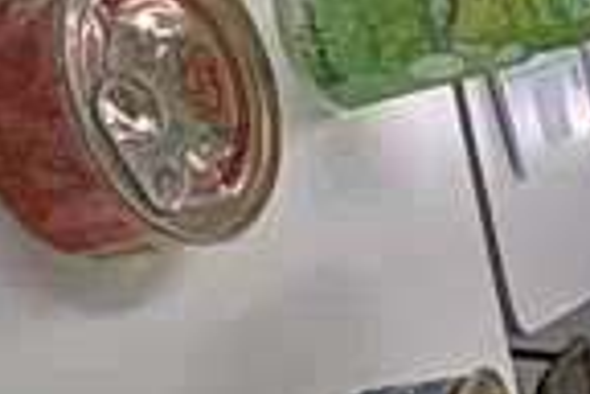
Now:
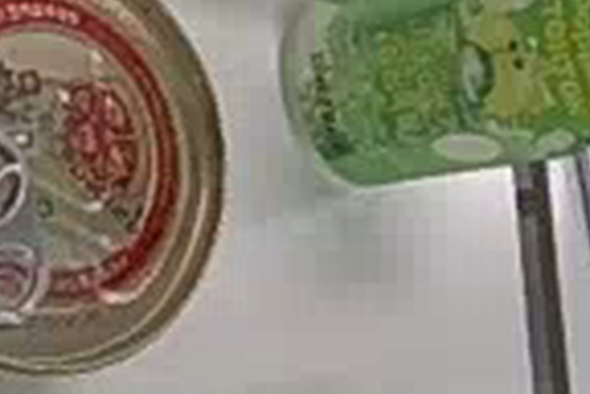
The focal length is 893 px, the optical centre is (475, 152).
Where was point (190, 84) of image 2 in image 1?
[245, 33]
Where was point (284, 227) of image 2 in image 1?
[292, 148]
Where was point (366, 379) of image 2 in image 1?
[372, 264]
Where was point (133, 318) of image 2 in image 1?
[239, 206]
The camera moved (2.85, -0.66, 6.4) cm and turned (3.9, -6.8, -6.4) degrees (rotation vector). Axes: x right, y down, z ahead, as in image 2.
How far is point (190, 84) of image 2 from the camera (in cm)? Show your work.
Same point in image 1: (245, 33)
Lens distortion: small
With the camera's turn undone = (245, 33) rotated by (-3.9, 6.8, 6.4) degrees = (367, 78)
Shift in x = 367 − 190 = 177 px
Pixels from centre = 367 − 475 = -108 px
Depth = (focal length × move right − pixels from centre × move ahead) / shift = (893 × 2.85 − (-108) × 6.4) / 177 = (2545.05 − (-691.2)) / 177 = 3236.25 / 177 = 18.3 cm
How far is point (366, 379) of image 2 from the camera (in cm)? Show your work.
Same point in image 1: (372, 264)
Lens distortion: small
With the camera's turn undone = (372, 264) rotated by (-3.9, 6.8, 6.4) degrees = (462, 319)
Shift in x = 462 − 366 = 96 px
Pixels from centre = 462 − 475 = -13 px
Depth = (focal length × move right − pixels from centre × move ahead) / shift = (893 × 2.85 − (-13) × 6.4) / 96 = (2545.05 − (-83.2)) / 96 = 2628.25 / 96 = 27.4 cm
